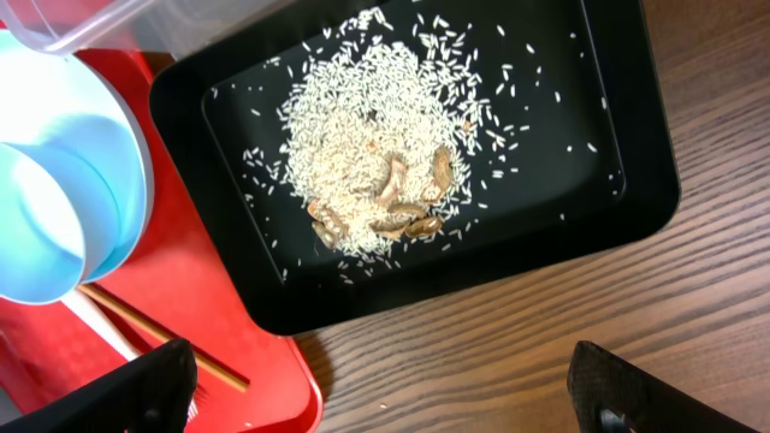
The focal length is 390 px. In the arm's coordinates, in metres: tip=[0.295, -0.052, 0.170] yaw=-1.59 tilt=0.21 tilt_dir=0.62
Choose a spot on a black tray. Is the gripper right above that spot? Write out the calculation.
Black tray: pixel (584, 202)
Going straight down, the gripper lands at: (415, 200)
Error right in the image ~ 0.108 m
Error up in the image ~ 0.002 m
Image right, in the arm's axes = (cos(yaw), sin(yaw)) = (cos(-1.59), sin(-1.59)) = (-0.019, -1.000)
Image up, in the arm's axes = (-sin(yaw), cos(yaw)) = (1.000, -0.019)
Move = error right * image right + error up * image up = 0.108 * (-0.019, -1.000) + 0.002 * (1.000, -0.019) = (0.000, -0.108) m
New position = tip + move = (0.295, -0.052) + (0.000, -0.108) = (0.295, -0.160) m
Distance to move = sqrt(0.000**2 + (-0.108)**2) = 0.108 m
Lined up (within 0.02 m)? 0.108 >= 0.02, so no
